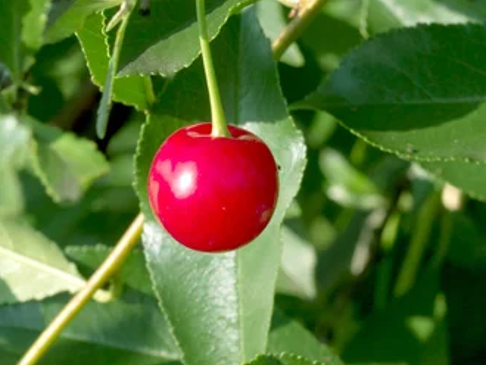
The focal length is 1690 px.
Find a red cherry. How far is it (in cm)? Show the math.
Location: (214, 187)
Endpoints: (149, 172), (274, 202)
Span in the image = sqrt((274 - 149)^2 + (202 - 172)^2) = 129 px
Real span ≈ 1.9 cm
Depth = focal length * real span / span in the image = 1690 * 1.9 / 129 = 24.9 cm
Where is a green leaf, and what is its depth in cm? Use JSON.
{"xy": [246, 274], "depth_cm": 28.3}
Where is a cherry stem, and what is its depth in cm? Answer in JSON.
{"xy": [205, 39], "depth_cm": 23.5}
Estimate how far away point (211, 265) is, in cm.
28.7
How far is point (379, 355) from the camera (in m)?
0.346
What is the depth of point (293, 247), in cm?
37.2
